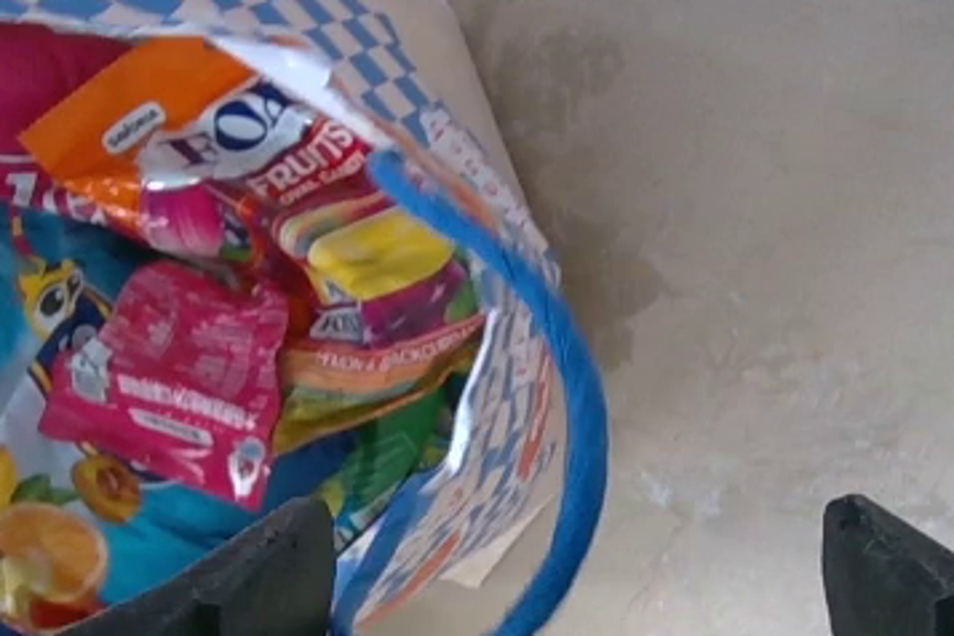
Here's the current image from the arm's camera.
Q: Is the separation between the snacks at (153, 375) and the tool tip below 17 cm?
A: No.
